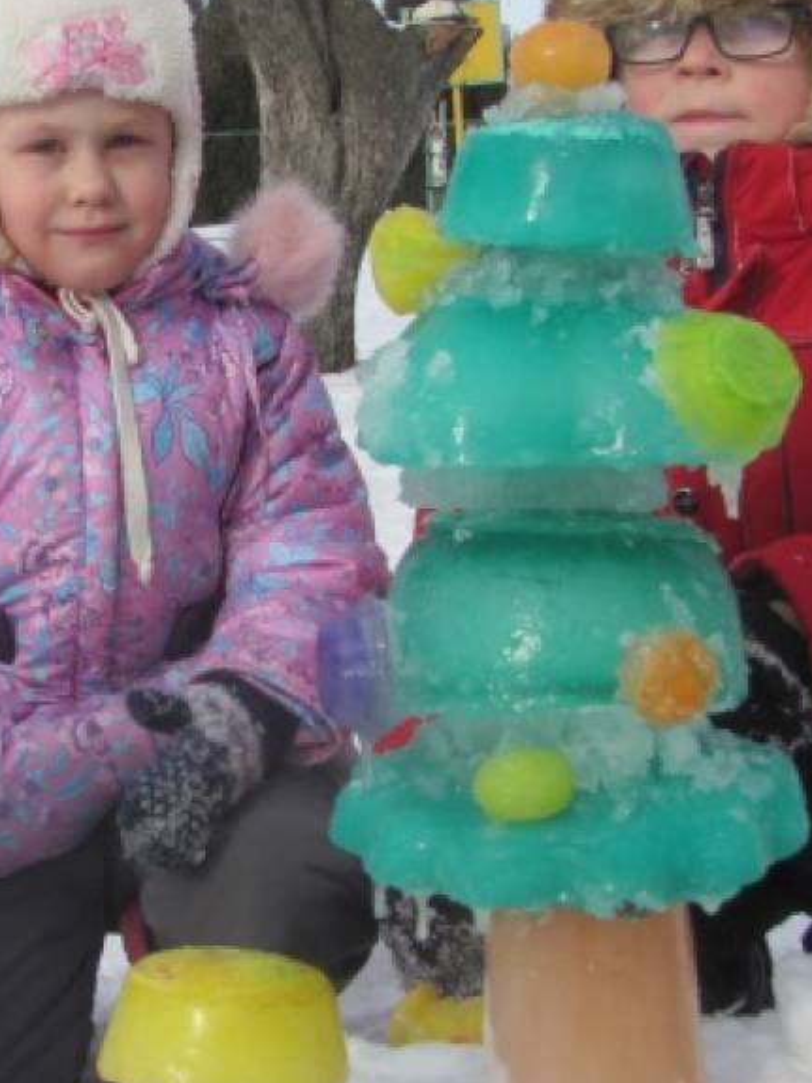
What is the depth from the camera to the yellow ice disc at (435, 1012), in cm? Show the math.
Edge pixels: (390, 1016), (483, 1015)
Physical span across the line of sight ~ 10.5 cm
Span in the image = sqrt((483 - 390)**2 + (1016 - 1015)**2) = 93 px
Focal length ~ 2060 px
Distance = focal length * physical span / span in the image = 2060 * 10.5 / 93 = 232.6 cm
